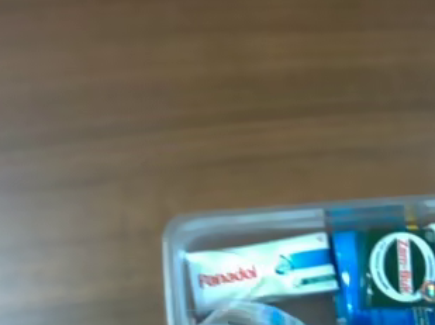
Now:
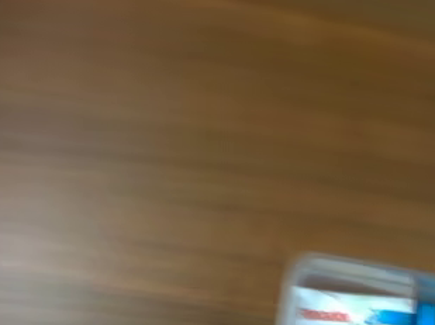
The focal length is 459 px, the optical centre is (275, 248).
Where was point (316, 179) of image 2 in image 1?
[191, 122]
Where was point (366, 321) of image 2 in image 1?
[277, 270]
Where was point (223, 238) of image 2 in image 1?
[100, 218]
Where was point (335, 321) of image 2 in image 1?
[242, 280]
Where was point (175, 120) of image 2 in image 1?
[6, 92]
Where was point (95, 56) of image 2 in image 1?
out of view
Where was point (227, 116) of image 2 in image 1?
[68, 72]
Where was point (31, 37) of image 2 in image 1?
out of view
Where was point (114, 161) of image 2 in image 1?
out of view
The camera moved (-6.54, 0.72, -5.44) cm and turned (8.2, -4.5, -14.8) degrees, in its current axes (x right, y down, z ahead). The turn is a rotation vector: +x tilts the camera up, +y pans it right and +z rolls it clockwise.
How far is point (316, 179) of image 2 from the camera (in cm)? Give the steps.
Same point in image 1: (191, 122)
Lens distortion: small
Corrected for the turn = (191, 122) rotated by (-8.2, 4.5, 14.8) degrees = (255, 179)
Shift in x = 255 - 316 = -61 px
Pixels from centre = 255 - 275 = -20 px
Depth = (focal length × move right - pixels from centre × move ahead) / shift = (459 × (-6.54) - (-20) × (-5.44)) / (-61) = (-3001.86 - 108.8) / (-61) = -3110.66 / (-61) = 51.0 cm
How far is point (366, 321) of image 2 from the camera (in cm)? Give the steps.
Same point in image 1: (277, 270)
Lens distortion: small
Corrected for the turn = (277, 270) rotated by (-8.2, 4.5, 14.8) degrees = (299, 341)
Shift in x = 299 - 366 = -67 px
Pixels from centre = 299 - 275 = 24 px
Depth = (focal length × move right - pixels from centre × move ahead) / shift = (459 × (-6.54) - 24 × (-5.44)) / (-67) = (-3001.86 - (-130.56)) / (-67) = -2871.3 / (-67) = 42.9 cm
